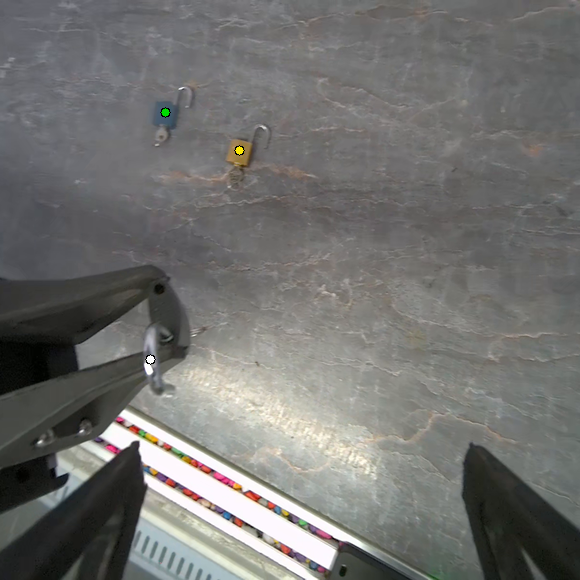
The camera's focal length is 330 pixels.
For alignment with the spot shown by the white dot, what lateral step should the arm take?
Left: 6.2 cm
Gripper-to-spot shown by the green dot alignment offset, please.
Left: 15.4 cm, up: 8.0 cm
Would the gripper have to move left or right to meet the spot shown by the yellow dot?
Left
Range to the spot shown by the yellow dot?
35.9 cm
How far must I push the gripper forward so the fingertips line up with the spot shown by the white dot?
4.6 cm
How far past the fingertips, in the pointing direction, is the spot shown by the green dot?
35.6 cm
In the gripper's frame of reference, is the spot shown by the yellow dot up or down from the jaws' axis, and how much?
Up: 4.5 cm
